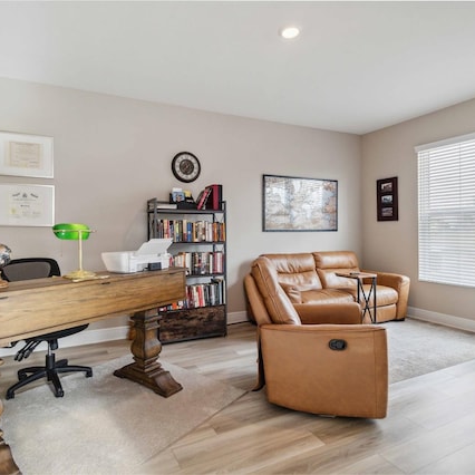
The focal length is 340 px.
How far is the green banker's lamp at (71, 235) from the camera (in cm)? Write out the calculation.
Endpoints: (71, 223), (77, 280)
Actual span ≈ 36.0 cm
Span in pixels = √((77 − 71)² + (280 − 223)²) = 57 px
Distance from the camera = focal length × actual span / span in pixels = 340 × 36.0 / 57 = 214.7 cm
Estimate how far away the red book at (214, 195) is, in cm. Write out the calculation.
Endpoints: (216, 183), (214, 210)
Actual span ≈ 32.0 cm
Span in pixels = √((216 − 214)² + (210 − 183)²) = 27 px
Distance from the camera = focal length × actual span / span in pixels = 340 × 32.0 / 27 = 403.0 cm
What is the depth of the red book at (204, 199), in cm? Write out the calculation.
Endpoints: (208, 186), (199, 210)
Actual span ≈ 30.2 cm
Span in pixels = √((208 − 199)² + (210 − 186)²) = 26 px
Distance from the camera = focal length × actual span / span in pixels = 340 × 30.2 / 26 = 394.9 cm
